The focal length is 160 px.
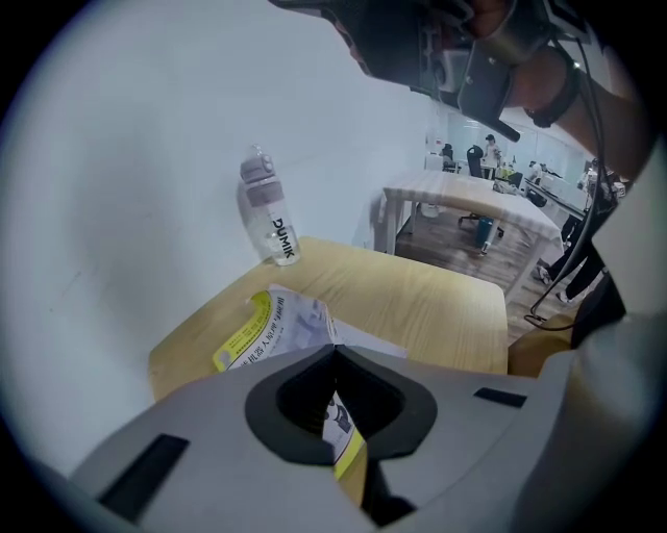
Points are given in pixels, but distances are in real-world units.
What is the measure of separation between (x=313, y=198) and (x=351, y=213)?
29.2 cm

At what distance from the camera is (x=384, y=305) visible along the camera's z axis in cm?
28.0

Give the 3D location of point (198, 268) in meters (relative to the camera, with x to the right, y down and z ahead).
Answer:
(-0.337, 0.003, 0.326)

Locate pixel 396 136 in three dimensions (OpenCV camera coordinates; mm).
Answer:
(502, -1021, 974)

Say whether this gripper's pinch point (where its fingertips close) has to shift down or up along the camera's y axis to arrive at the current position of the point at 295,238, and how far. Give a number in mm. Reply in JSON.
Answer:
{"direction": "up", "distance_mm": 130}

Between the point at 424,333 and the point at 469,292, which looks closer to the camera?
the point at 424,333

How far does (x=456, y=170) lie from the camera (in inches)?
128.36

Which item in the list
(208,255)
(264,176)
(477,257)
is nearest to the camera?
(264,176)

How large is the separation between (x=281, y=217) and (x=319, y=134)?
1.293 ft

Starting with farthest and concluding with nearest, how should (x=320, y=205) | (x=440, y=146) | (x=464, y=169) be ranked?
1. (x=464, y=169)
2. (x=440, y=146)
3. (x=320, y=205)

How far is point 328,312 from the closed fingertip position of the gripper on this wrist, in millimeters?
182

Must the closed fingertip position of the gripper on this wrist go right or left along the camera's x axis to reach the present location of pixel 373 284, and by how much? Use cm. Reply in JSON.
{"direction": "right", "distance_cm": 8.0}

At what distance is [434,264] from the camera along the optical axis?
1.39 m

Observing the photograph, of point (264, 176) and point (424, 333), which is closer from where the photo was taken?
point (424, 333)

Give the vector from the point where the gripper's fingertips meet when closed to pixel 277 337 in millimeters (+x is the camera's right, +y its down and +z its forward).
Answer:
(-100, 67, 135)

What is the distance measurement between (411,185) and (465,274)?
3.381 ft

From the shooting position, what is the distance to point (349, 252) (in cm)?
43.8

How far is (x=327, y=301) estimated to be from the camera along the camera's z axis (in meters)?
0.31

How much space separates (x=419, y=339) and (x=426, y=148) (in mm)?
3160

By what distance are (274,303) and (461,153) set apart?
5677 mm

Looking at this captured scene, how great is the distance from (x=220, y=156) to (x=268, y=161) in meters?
0.14

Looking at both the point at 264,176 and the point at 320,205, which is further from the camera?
the point at 320,205

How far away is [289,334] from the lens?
9.72 inches

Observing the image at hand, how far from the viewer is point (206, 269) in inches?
13.58

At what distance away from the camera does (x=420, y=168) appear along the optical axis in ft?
5.94

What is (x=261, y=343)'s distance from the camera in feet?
0.79

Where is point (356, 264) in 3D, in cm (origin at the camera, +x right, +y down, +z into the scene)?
(6.1, -0.5, 38.9)
